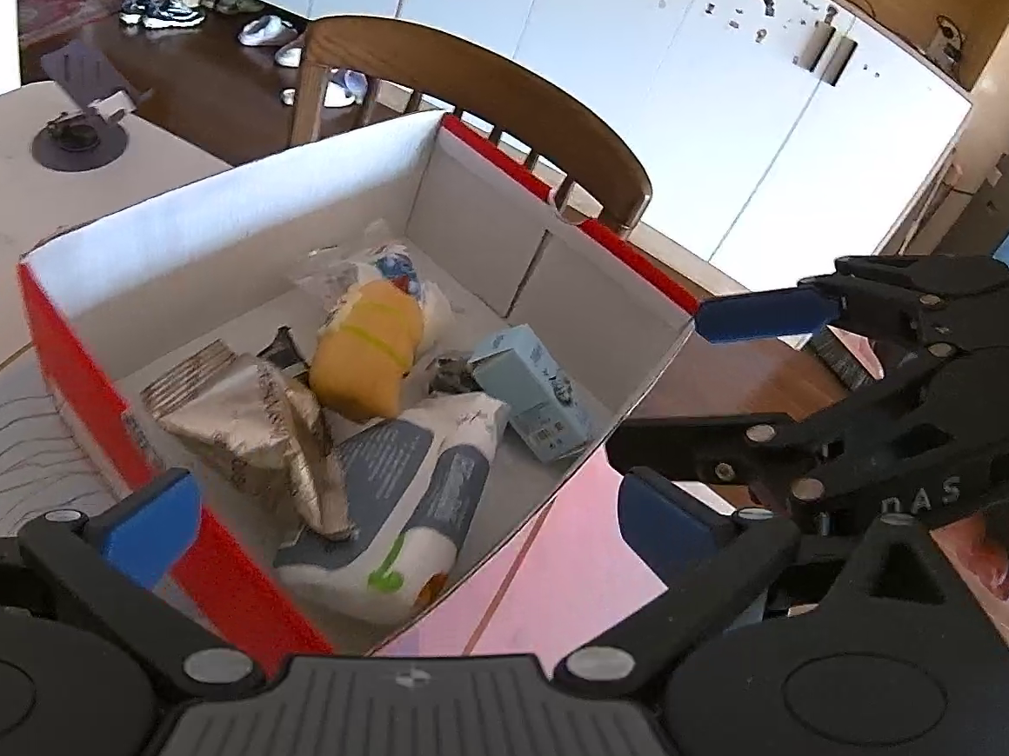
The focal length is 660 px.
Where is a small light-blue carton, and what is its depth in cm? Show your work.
Position in the image: (531, 392)
Edge pixels: (488, 336), (580, 453)
Size in the image = √((580 - 488)² + (453 - 336)²) = 149 px
Physical size ≈ 8.3 cm
Distance = focal length · physical size / size in the image = 660 · 8.3 / 149 = 36.8 cm
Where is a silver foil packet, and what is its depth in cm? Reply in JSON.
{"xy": [252, 427], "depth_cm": 25.8}
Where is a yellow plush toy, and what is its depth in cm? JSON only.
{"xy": [370, 348], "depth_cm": 30.7}
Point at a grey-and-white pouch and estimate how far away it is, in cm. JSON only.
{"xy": [409, 505], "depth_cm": 25.3}
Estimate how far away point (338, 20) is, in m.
0.701
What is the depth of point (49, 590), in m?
0.076
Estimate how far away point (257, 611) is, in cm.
19.5
